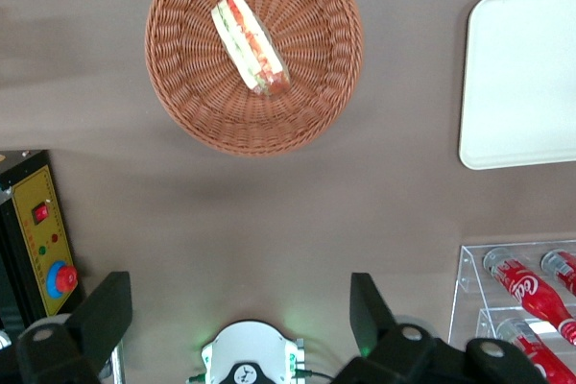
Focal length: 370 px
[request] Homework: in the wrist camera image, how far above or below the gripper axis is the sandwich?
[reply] 14.4cm up
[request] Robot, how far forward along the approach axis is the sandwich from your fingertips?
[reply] 32.3cm
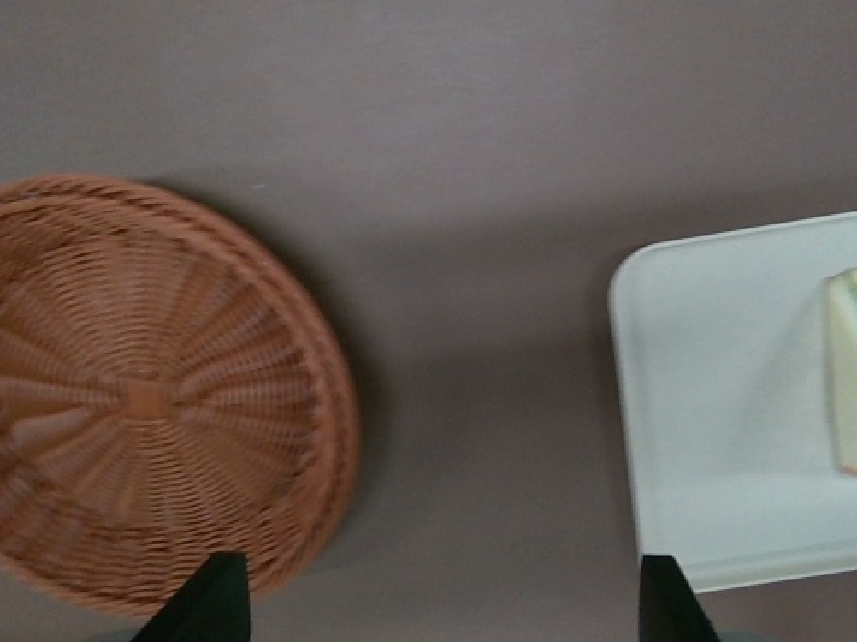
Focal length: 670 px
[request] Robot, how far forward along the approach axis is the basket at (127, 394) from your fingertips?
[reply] 28.3cm
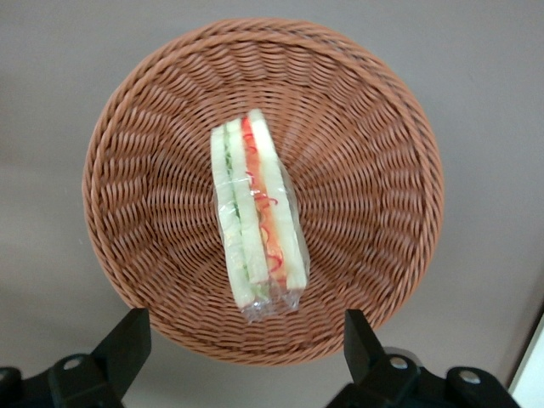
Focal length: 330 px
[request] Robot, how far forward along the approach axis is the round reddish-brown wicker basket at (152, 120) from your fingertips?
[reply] 13.3cm
